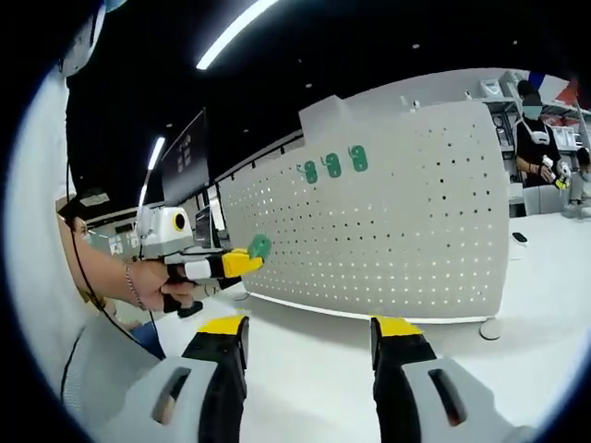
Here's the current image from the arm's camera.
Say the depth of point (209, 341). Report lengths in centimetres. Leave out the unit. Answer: 7.1
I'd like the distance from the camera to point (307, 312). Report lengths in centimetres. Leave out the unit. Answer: 45.4
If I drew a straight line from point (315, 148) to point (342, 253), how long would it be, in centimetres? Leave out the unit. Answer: 21.1
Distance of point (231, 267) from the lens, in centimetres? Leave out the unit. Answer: 21.6
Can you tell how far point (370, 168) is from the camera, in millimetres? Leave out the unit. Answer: 304
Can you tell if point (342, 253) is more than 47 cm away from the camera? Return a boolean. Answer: False
